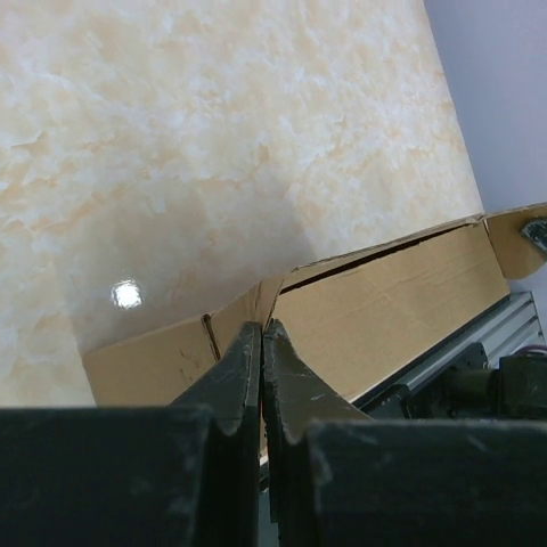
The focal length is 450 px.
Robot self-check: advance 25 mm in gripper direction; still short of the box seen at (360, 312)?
yes
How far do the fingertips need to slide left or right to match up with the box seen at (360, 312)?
right 49 mm
